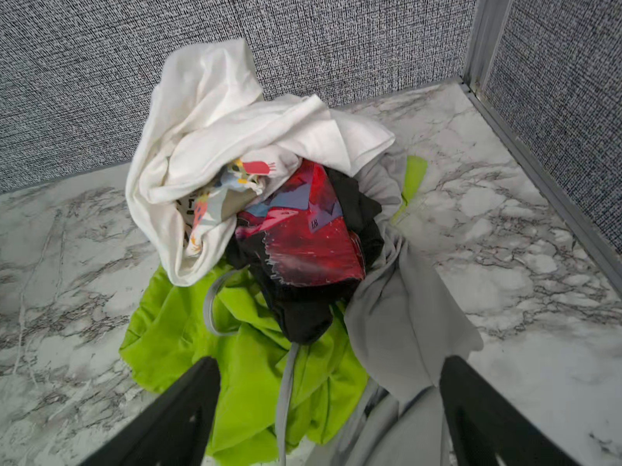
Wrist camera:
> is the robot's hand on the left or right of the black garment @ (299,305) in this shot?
right
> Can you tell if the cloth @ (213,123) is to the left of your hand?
Yes
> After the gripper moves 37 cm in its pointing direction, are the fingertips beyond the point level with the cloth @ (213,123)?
Yes
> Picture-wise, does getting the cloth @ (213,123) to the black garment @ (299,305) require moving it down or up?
down
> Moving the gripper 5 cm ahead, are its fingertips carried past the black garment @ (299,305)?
No
